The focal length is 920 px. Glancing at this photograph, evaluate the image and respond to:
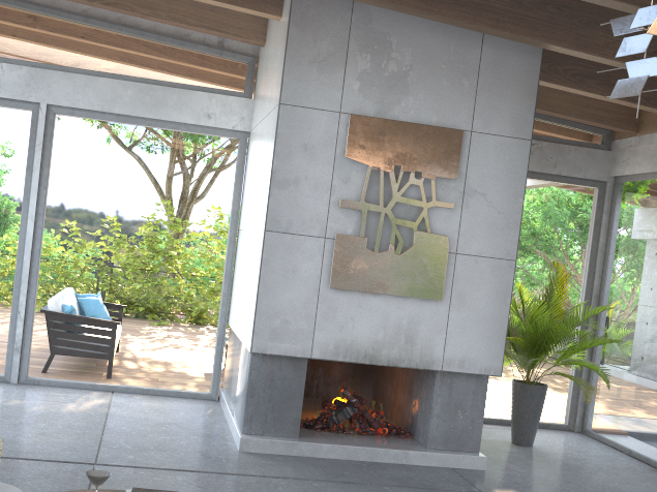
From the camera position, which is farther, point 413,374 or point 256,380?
point 413,374

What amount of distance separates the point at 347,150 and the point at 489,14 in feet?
4.68

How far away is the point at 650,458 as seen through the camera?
8.45 metres

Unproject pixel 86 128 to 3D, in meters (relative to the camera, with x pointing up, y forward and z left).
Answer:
(1.13, 8.82, 2.32)

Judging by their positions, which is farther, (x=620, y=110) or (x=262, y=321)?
(x=620, y=110)

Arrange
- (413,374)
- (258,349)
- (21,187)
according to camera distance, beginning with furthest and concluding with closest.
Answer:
1. (21,187)
2. (413,374)
3. (258,349)

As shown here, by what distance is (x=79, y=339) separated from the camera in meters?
8.83

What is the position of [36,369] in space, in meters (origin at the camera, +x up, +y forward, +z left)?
(-1.19, 8.76, 2.82)

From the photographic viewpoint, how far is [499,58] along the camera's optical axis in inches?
288

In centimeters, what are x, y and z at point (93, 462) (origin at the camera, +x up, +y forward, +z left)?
(-147, 615, 160)

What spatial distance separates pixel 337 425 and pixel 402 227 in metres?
1.77

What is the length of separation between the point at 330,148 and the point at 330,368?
2.94 m

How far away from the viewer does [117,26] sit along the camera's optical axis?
8.81 metres

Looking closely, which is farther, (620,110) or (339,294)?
(620,110)

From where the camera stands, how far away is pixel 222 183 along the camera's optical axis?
357 inches

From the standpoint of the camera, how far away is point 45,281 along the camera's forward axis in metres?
8.77

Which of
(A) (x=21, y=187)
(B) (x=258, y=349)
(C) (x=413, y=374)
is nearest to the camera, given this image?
(B) (x=258, y=349)

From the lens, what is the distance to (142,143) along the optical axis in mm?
8912

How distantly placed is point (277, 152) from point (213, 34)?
2104mm

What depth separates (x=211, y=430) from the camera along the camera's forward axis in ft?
25.0

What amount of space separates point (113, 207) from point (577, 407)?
527cm

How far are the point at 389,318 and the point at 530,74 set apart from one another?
2.24 metres

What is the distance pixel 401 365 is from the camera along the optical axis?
722 centimetres
